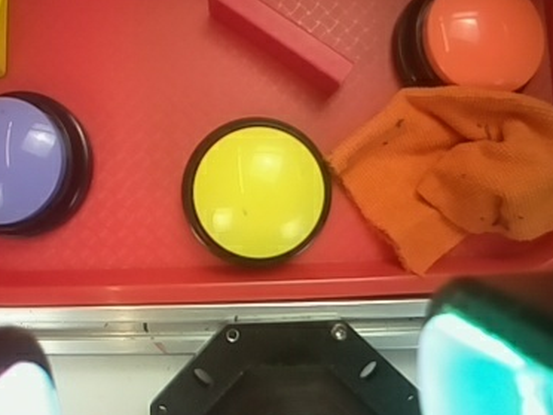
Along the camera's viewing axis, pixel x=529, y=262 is 31 cm out.
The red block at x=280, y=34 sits 28 cm from the camera.
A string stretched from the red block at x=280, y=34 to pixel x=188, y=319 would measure 18 cm.
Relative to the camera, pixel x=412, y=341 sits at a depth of 31 cm.
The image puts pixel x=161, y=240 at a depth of 31 cm.
